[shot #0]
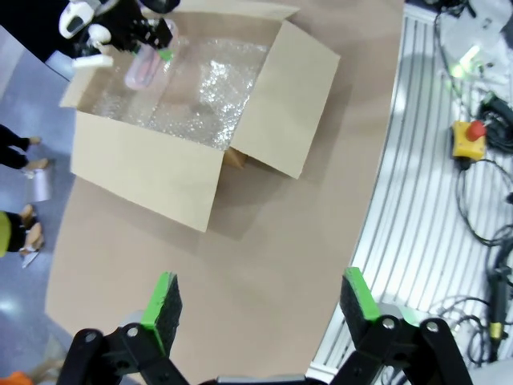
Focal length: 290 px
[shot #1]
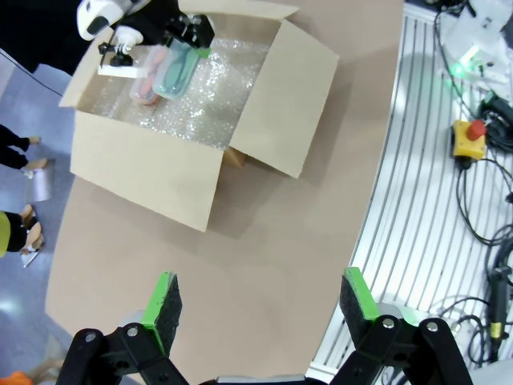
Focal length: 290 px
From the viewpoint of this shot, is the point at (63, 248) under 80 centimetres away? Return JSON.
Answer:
{"value": true}
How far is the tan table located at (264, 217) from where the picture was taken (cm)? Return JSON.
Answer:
{"value_cm": 48.3}
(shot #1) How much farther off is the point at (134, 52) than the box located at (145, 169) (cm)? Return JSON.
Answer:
{"value_cm": 11.7}
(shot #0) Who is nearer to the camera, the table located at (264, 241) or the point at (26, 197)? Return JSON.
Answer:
{"value": "table located at (264, 241)"}
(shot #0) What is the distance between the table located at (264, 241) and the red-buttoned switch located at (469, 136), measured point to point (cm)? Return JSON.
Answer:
{"value_cm": 49.6}
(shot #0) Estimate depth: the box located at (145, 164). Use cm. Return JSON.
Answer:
{"value_cm": 45.4}
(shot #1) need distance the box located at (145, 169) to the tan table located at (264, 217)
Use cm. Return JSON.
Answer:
{"value_cm": 21.5}
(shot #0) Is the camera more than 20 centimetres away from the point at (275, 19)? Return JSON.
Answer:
{"value": true}
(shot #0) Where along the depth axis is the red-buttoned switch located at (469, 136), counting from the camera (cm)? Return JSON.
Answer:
{"value_cm": 50.4}
